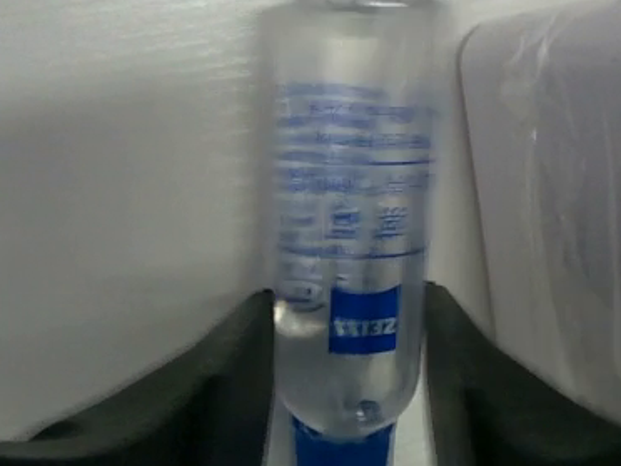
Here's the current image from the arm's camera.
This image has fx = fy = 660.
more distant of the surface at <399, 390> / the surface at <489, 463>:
The surface at <399, 390>.
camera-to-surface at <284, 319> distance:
13.4 cm.
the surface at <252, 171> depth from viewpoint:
14.7 cm.
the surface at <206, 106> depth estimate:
14.1 cm.
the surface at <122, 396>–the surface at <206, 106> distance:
7.0 cm.
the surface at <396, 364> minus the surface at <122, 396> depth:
4.1 cm.
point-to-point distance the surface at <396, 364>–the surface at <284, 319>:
2.4 cm.
